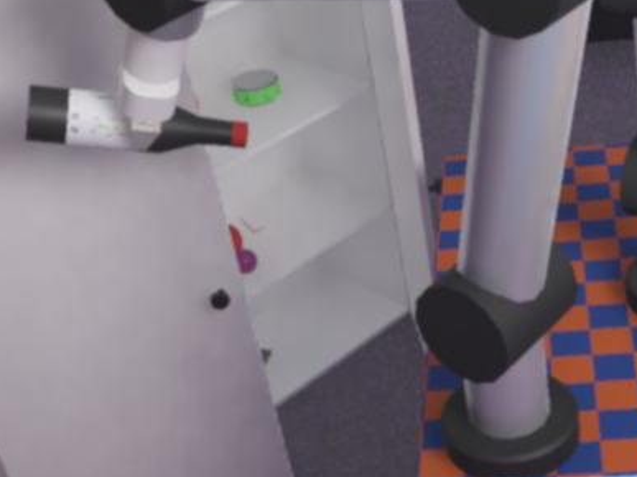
Depth to the bottle @ (114, 127), please. Use m. Digits only.

1.29

Please compute the straight-line distance between the spot at pixel (492, 219) and the bottle @ (114, 127). Use m. Digits only.

0.50

Which one is deeper in the image, the spot at pixel (595, 306) or the spot at pixel (425, 336)?

spot at pixel (595, 306)

